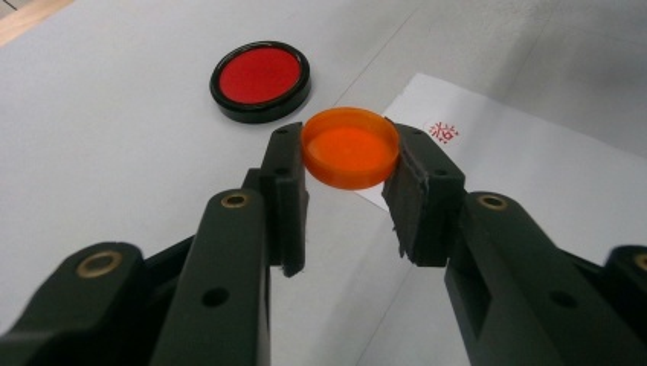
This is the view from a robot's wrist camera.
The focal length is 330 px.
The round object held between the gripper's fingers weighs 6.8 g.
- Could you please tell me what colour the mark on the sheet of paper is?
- The mark on the paper is red.
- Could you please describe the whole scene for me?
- A dark two-fingered gripper is holding a small round orange object above a pale surface. Behind it sits a round black case with a red pad-like centre. To the right lies a sheet of white paper with a small red mark on it.
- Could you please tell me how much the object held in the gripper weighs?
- 6.8 g
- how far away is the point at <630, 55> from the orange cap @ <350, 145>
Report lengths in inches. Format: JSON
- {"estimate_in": 9.9}
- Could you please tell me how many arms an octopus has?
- An octopus has eight arms.
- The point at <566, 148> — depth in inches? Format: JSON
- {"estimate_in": 7.4}
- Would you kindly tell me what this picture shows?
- The picture shows a dark gripper holding a round orange object over a pale surface, with a round black-rimmed case and a marked sheet of white paper nearby.
